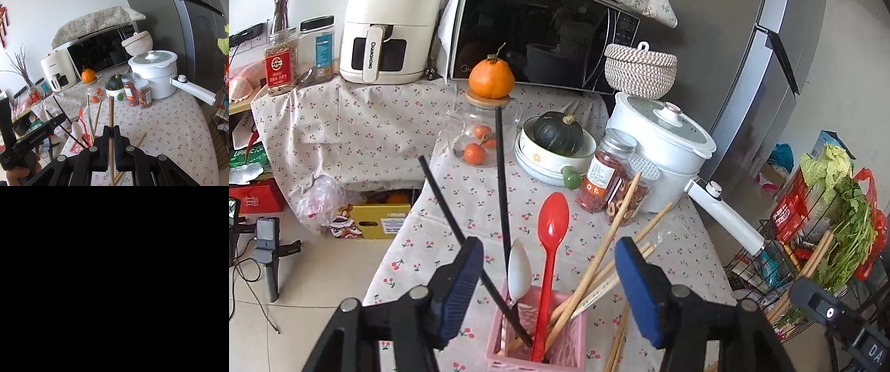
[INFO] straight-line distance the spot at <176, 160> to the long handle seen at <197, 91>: 9 inches
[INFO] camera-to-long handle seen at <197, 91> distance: 11 inches
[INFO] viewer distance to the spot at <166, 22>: 19 inches
